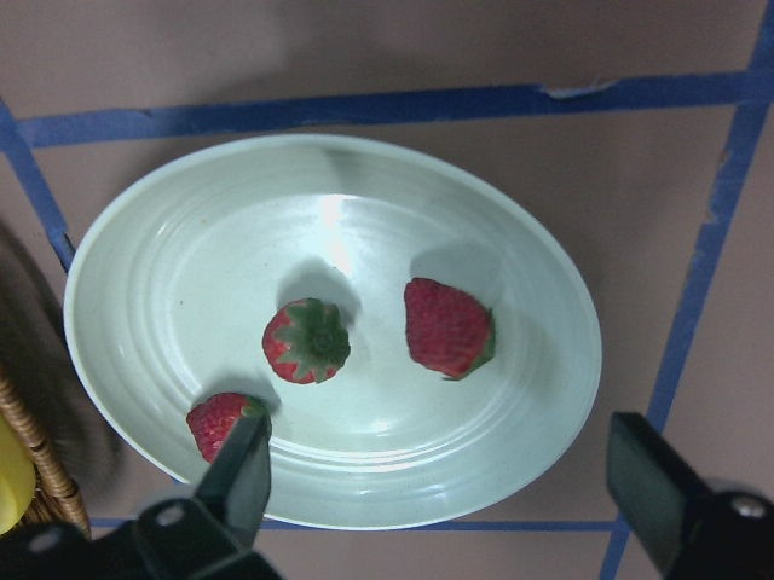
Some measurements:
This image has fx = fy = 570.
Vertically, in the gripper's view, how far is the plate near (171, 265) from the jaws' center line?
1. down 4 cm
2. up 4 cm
2
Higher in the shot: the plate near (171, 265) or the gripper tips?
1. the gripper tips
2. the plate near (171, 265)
2
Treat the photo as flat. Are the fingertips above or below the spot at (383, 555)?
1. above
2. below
1
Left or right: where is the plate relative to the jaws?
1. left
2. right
1
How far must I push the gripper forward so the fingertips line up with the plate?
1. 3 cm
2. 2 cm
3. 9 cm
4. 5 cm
4
